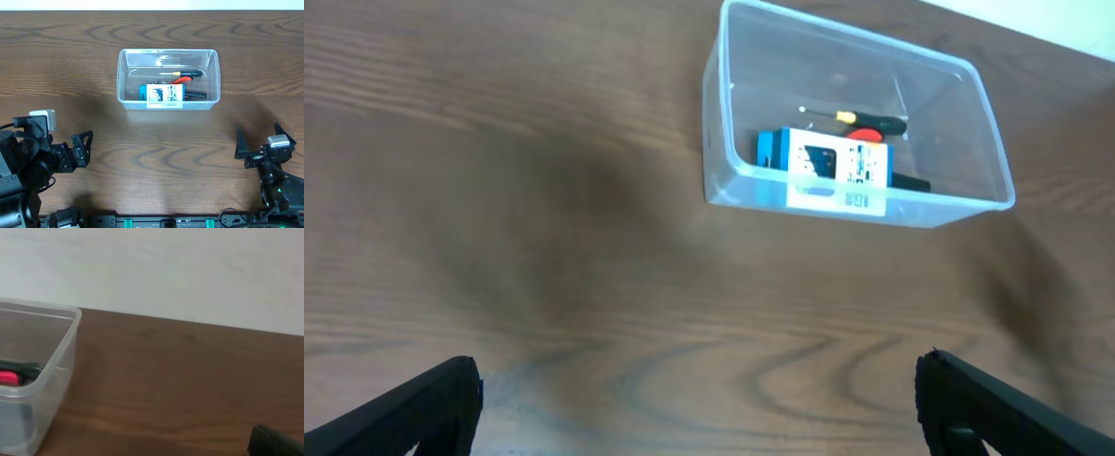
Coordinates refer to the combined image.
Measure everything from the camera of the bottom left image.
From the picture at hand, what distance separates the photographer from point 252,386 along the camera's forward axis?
17.73 inches

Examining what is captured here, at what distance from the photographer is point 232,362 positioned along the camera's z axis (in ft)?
1.660

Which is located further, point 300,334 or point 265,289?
point 300,334

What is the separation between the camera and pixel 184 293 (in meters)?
0.605

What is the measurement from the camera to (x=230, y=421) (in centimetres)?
37.1

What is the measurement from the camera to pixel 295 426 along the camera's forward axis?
384mm

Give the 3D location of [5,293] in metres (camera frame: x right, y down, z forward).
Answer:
(-0.337, -0.112, 0.609)

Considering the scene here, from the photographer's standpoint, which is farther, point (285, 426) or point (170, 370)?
point (170, 370)

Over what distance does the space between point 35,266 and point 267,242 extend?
46.0 cm

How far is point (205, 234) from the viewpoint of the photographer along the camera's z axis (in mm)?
548

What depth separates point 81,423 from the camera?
12.72 inches

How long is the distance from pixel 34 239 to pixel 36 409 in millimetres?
432

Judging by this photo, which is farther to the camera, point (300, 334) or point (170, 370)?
point (300, 334)

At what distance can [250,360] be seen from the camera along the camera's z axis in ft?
1.711

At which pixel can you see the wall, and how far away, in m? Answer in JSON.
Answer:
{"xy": [184, 251], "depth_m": 0.563}

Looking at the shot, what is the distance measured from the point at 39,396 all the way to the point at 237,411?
0.267m

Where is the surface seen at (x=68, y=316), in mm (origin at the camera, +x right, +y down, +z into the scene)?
(-110, -34, 359)

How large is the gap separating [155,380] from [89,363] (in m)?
0.105
